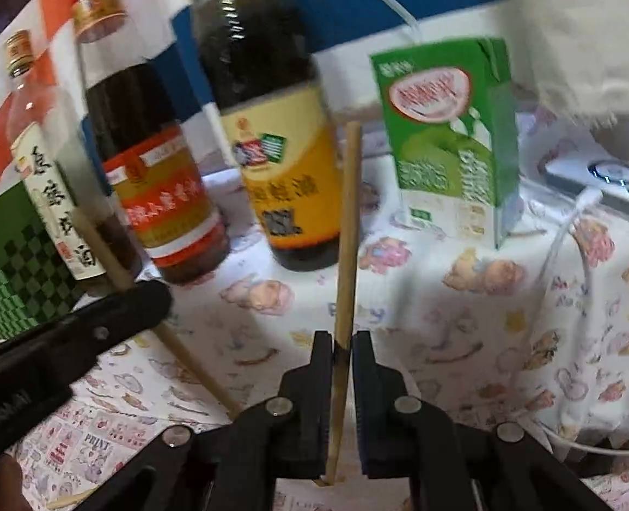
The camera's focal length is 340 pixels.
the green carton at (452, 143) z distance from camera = 146 millimeters.
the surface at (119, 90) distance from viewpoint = 165 millimeters.
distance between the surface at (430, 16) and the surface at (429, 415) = 197 millimeters.
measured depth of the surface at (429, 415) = 73 millimeters.
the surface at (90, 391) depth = 307 millimeters.
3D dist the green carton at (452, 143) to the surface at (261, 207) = 104 millimeters.
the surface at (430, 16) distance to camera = 148 millimeters.
